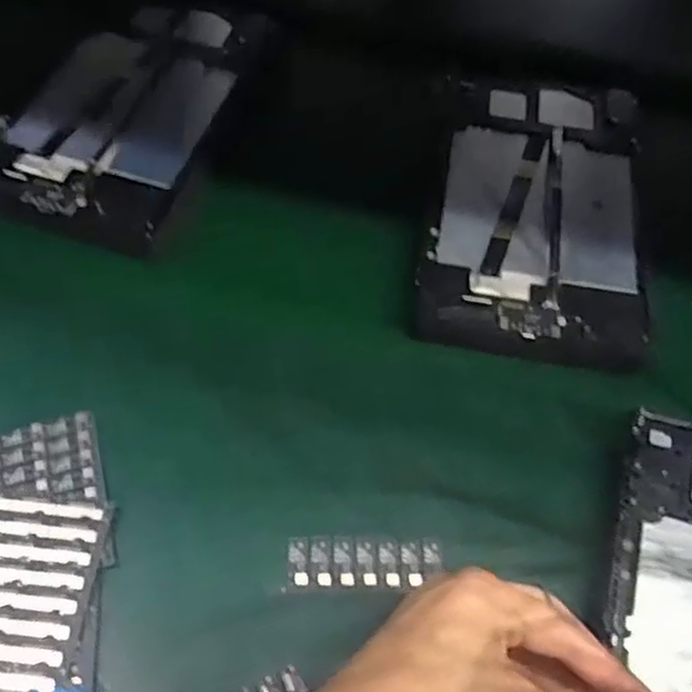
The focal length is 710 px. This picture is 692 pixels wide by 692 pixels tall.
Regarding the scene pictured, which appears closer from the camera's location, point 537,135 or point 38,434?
point 38,434

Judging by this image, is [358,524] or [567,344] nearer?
[358,524]

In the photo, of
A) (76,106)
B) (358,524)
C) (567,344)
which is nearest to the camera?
(358,524)

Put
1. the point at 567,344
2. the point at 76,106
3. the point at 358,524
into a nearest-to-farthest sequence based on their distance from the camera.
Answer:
the point at 358,524 → the point at 567,344 → the point at 76,106

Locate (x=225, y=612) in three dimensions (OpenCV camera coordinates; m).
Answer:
(-0.062, 0.138, 0.370)

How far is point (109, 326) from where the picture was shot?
1.486ft

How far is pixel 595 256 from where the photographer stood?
478mm

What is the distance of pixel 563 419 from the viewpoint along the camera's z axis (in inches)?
16.13

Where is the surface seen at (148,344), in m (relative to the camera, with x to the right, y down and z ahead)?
(-0.123, -0.001, 0.447)

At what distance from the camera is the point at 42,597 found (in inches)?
14.31

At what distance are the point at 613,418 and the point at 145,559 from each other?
10.63 inches

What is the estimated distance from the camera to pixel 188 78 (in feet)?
1.82

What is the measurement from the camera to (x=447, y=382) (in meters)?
0.43

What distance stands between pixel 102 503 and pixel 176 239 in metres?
0.18

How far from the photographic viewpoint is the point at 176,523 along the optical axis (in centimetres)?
39.3

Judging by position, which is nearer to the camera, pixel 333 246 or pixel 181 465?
pixel 181 465

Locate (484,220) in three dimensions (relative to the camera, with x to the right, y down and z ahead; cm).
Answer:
(9.5, -8.5, 48.7)

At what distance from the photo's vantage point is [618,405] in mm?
411

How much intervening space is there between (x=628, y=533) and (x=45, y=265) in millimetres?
386

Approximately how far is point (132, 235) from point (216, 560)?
0.22 m

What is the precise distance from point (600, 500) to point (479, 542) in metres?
0.07

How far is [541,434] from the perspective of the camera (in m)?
0.40

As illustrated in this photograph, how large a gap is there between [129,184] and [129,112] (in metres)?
0.07
